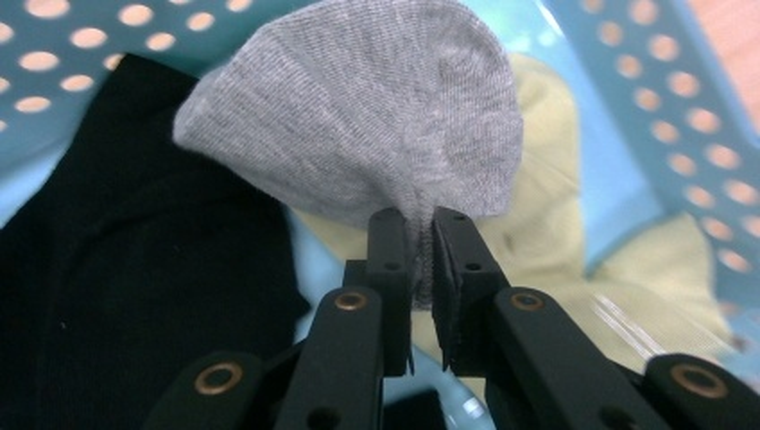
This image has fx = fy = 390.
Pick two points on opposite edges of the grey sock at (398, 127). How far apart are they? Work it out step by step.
Actual span ≈ 9.0 cm
Endpoints: (258, 33), (508, 201)
Span in pixels = √((508 - 258)² + (201 - 33)²) = 301 px
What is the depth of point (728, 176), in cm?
14.3
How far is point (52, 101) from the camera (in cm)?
12.8
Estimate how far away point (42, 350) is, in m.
0.131
